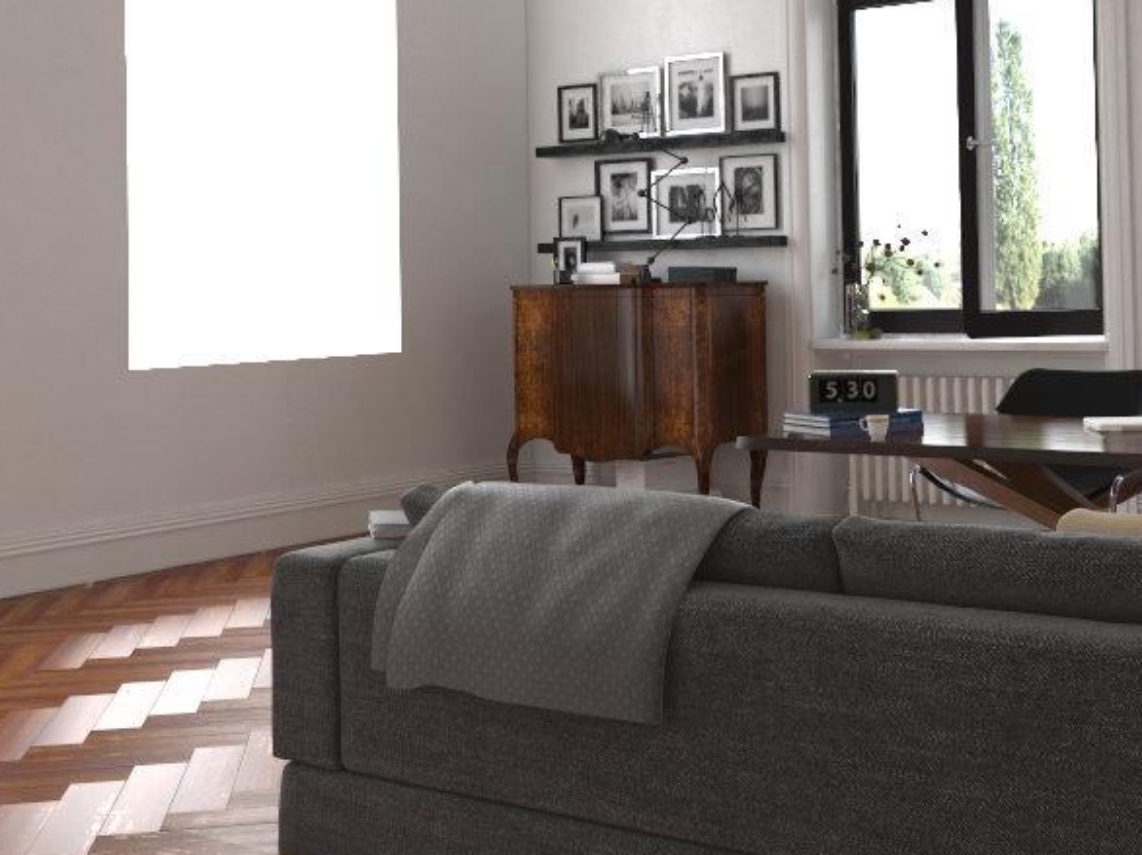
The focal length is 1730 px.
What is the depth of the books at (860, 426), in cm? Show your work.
Edge pixels: (783, 428), (922, 422)
Physical span: about 43.1 cm
Span in pixels = sqrt((922 - 783)^2 + (428 - 422)^2) = 139 px
Distance = focal length * physical span / span in pixels = 1730 * 43.1 / 139 = 536.4 cm
